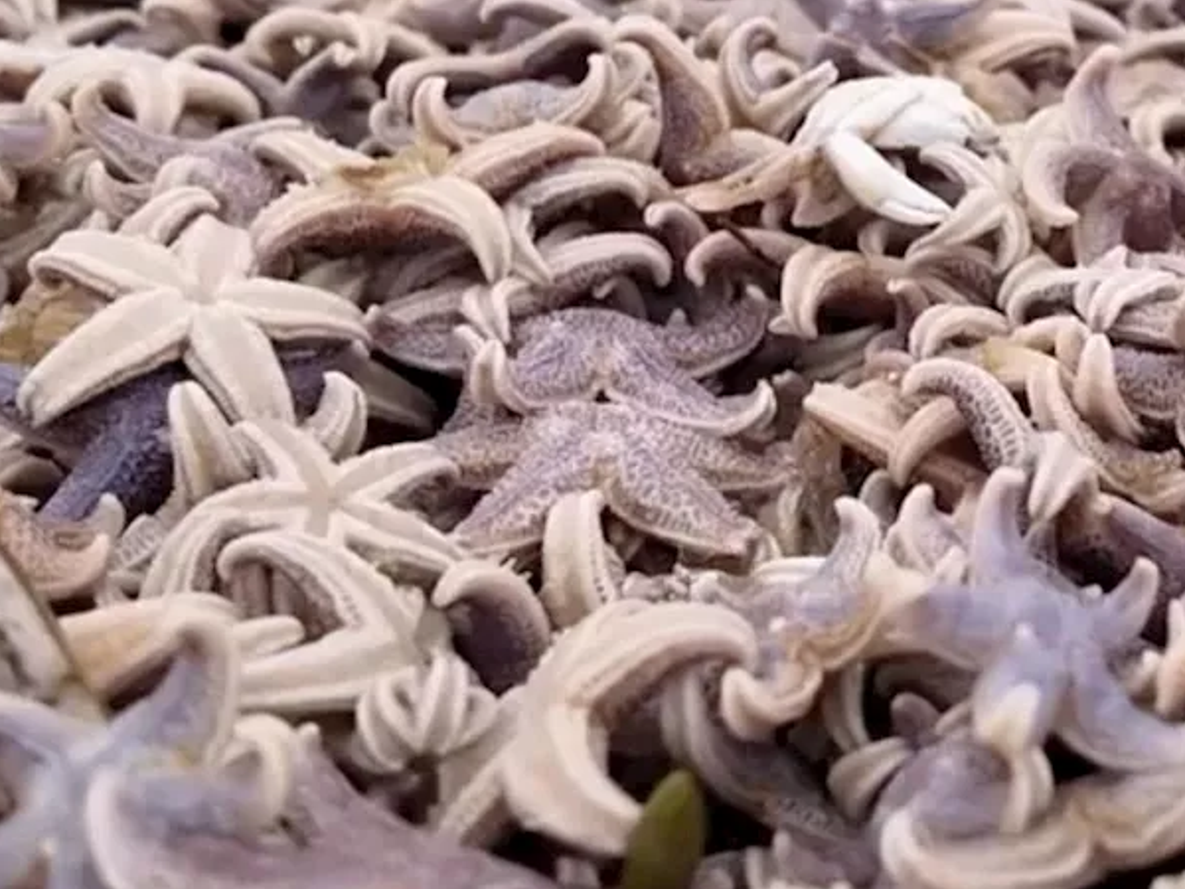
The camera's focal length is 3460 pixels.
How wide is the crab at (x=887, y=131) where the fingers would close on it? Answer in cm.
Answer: 7.0
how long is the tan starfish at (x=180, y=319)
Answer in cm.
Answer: 10.4
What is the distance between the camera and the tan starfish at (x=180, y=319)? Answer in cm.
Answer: 110.6
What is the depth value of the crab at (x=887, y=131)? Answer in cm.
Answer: 121.8
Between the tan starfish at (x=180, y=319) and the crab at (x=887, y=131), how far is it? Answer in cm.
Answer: 25.6
